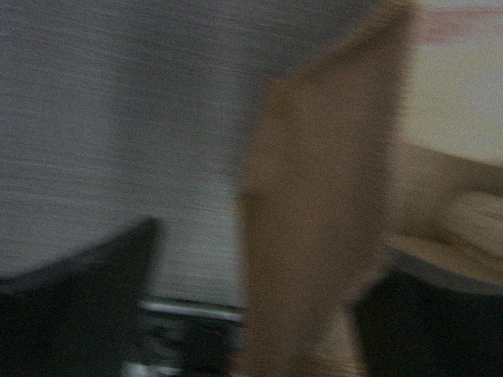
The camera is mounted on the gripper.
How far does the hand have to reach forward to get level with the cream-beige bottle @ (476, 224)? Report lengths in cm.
8.9 cm along the approach axis.
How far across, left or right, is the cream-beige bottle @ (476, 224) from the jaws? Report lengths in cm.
Just about 23.2 cm to the right.
